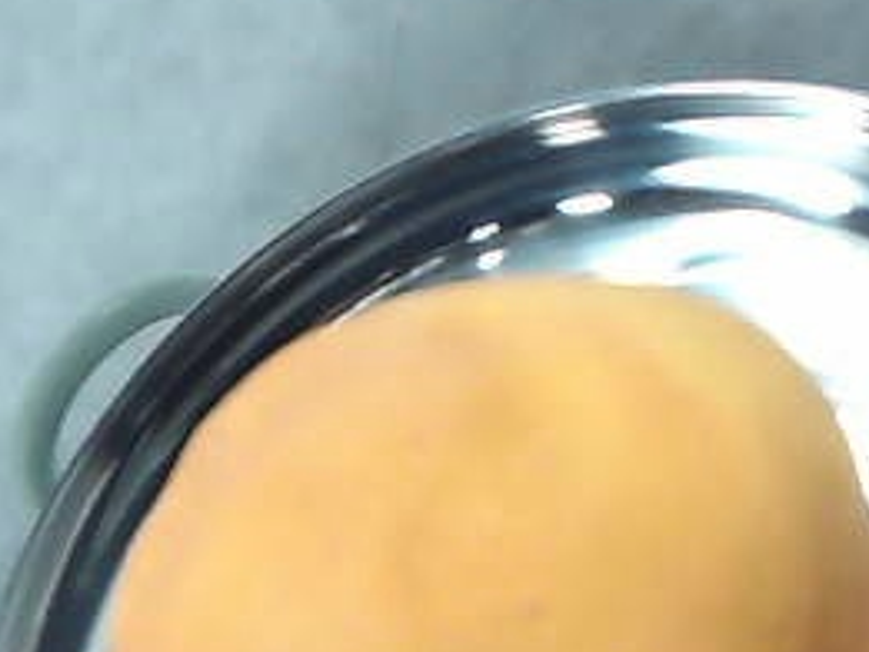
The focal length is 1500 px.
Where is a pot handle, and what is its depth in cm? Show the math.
Pixel: (38, 440)
Edge pixels: (25, 456), (164, 278)
Apparent span = sqrt((164 - 25)^2 + (456 - 278)^2) = 226 px
Actual span ≈ 7.5 cm
Distance from the camera = focal length * actual span / apparent span = 1500 * 7.5 / 226 = 49.8 cm
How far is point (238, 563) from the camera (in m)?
0.087
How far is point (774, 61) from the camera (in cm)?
45.5
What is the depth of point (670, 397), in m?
0.089
